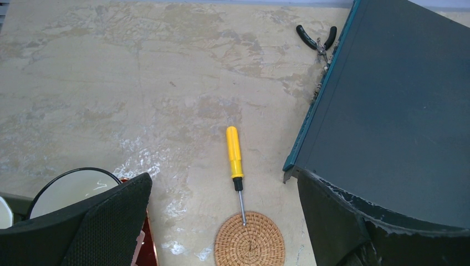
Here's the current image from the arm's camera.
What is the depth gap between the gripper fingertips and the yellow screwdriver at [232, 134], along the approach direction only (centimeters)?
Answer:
16.7 cm
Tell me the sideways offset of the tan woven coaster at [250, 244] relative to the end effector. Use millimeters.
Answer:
Right: 24 mm
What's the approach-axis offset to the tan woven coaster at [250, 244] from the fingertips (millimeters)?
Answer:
27 mm
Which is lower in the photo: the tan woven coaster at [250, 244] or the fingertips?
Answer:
The tan woven coaster at [250, 244]
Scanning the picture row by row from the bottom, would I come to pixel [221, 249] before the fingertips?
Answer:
Yes
